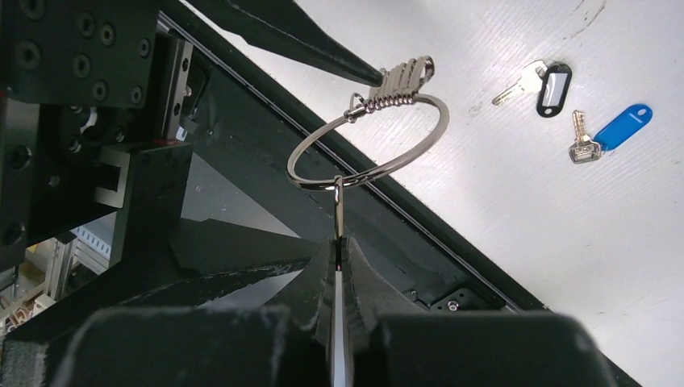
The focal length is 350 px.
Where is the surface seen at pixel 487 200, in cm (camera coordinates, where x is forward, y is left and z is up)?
(38.6, -16.1, -0.4)

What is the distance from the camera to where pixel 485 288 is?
0.453 meters

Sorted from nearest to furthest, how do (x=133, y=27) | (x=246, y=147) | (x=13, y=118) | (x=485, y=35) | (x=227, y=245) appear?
1. (x=13, y=118)
2. (x=133, y=27)
3. (x=227, y=245)
4. (x=485, y=35)
5. (x=246, y=147)

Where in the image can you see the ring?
(337, 184)

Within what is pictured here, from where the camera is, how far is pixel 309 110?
1.304 ft

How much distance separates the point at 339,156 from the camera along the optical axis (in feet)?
1.366

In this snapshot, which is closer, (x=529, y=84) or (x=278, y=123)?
(x=529, y=84)

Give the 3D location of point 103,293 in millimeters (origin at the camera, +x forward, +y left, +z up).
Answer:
(105, 73, -30)

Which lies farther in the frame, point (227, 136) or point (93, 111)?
point (227, 136)

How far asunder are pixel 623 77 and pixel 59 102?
380mm

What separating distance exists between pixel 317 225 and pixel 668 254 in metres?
0.390

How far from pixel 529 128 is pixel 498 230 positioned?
0.125 m

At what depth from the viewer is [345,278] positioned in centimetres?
9.7

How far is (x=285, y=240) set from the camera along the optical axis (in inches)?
7.05

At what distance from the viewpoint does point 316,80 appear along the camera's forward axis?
0.372 m

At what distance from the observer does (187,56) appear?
0.505ft

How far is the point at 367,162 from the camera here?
40.8cm

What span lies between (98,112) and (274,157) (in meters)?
0.323
